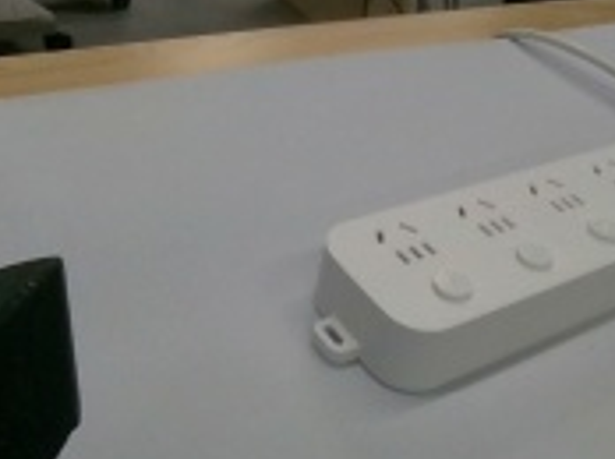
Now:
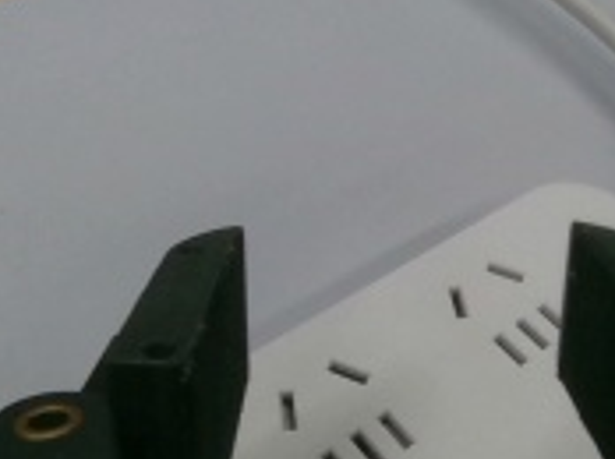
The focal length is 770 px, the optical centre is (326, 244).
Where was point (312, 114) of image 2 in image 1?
[500, 123]
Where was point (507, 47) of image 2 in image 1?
[598, 106]
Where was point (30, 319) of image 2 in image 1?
[385, 181]
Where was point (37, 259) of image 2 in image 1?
[380, 162]
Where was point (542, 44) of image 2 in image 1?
out of view
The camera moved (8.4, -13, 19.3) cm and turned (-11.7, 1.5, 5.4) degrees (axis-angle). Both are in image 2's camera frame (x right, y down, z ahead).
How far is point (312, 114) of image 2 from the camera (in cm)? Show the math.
Same point in image 1: (500, 123)
Lens distortion: small
With the camera's turn undone = (500, 123) rotated by (11.7, -1.5, -5.4) degrees = (468, -61)
Shift in y = -61 − 114 = -175 px
Pixels from centre = -61 − 244 = -305 px
Depth = (focal length × move down − pixels from centre × move ahead) / shift = (770 × (-13) − (-305) × 19.3) / (-175) = (-10010 − (-5886.5)) / (-175) = -4123.5 / (-175) = 23.6 cm
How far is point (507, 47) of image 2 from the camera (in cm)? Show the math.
Same point in image 1: (598, 106)
Lens distortion: small
With the camera's turn undone = (598, 106) rotated by (11.7, -1.5, -5.4) degrees = (569, -89)
Shift in y = -89 − 47 = -136 px
Pixels from centre = -89 − 244 = -333 px
Depth = (focal length × move down − pixels from centre × move ahead) / shift = (770 × (-13) − (-333) × 19.3) / (-136) = (-10010 − (-6426.9)) / (-136) = -3583.1 / (-136) = 26.3 cm
